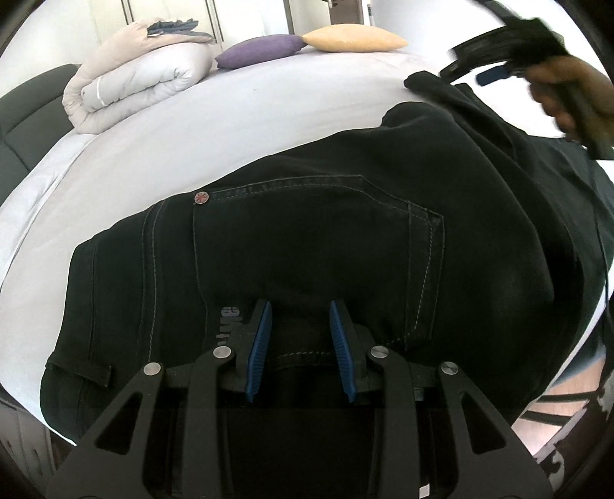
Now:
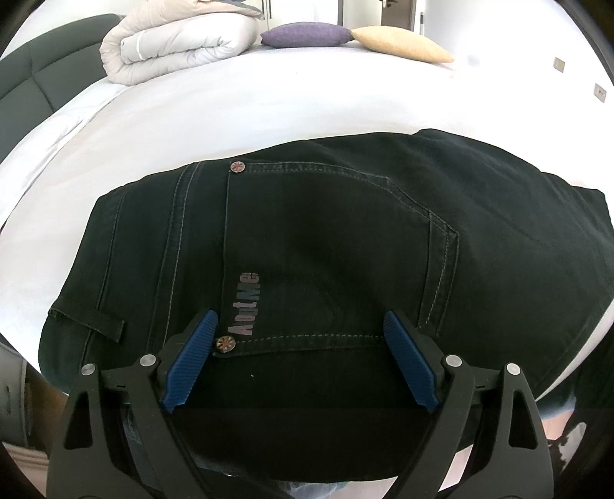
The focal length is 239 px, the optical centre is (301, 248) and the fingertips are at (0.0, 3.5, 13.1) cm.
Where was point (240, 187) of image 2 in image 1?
[206, 219]
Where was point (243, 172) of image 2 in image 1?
[207, 202]
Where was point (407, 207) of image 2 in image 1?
[382, 204]
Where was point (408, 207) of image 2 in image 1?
[383, 204]
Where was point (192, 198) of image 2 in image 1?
[159, 237]
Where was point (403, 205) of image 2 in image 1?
[378, 204]
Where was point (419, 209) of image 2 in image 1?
[396, 202]
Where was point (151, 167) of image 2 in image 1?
[124, 212]
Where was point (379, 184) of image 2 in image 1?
[350, 185]
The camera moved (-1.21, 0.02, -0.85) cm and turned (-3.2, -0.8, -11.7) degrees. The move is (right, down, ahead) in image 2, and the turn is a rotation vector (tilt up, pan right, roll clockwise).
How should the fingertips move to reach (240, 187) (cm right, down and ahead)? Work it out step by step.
Match in image 1: (206, 219)
Lens distortion: too large to triangulate
Estimated depth: about 14.4 cm
Right of the camera: about -3.8 cm
Down from the camera: about -3.8 cm
Offset = (right, down, depth) - fingertips = (-3.8, -3.8, 14.4) - (0.0, 3.5, 13.1) = (-3.8, -7.3, 1.3) cm
Between the fingers? no
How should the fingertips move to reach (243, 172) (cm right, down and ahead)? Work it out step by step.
Match in image 1: (207, 202)
Lens distortion: too large to triangulate
Estimated depth: about 15.0 cm
Right of the camera: about -3.8 cm
Down from the camera: about -5.0 cm
Offset = (right, down, depth) - fingertips = (-3.8, -5.0, 15.0) - (0.0, 3.5, 13.1) = (-3.8, -8.5, 1.9) cm
Between the fingers? no
